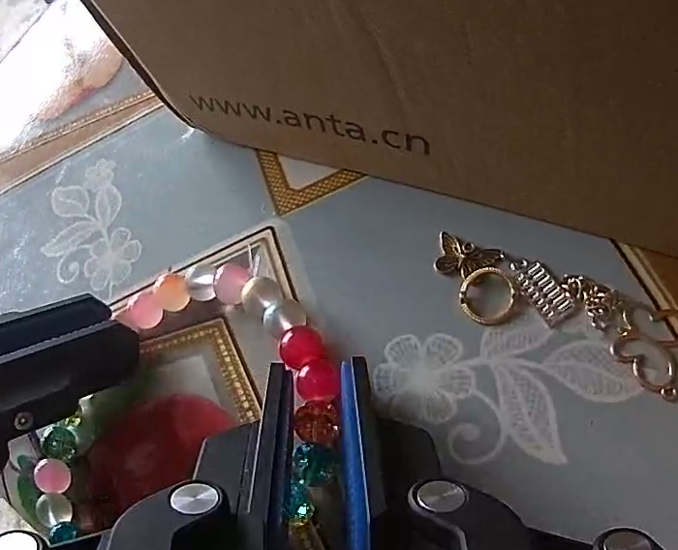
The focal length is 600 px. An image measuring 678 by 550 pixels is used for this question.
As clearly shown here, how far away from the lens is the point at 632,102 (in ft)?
0.286

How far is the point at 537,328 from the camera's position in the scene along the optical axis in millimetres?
126

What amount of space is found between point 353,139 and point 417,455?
3.07 inches

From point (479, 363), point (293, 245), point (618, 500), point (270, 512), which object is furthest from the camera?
point (293, 245)

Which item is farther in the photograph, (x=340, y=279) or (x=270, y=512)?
(x=340, y=279)

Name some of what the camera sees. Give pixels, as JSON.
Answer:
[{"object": "charm chain", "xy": [567, 305]}]

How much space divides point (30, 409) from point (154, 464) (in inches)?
1.36

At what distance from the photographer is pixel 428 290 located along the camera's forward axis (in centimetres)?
14.0

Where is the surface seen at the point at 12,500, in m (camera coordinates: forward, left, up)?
(0.151, 0.097, -0.069)

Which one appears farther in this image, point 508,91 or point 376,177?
point 376,177

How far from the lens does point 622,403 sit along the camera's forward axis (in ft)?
0.369

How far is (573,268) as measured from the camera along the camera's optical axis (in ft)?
0.426

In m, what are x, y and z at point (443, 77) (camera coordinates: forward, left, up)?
(0.105, -0.019, 0.036)

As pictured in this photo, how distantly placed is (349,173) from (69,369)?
0.091m

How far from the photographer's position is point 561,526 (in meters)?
0.105

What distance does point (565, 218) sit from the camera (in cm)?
13.0

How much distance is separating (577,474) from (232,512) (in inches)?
2.72

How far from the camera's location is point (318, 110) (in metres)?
0.137
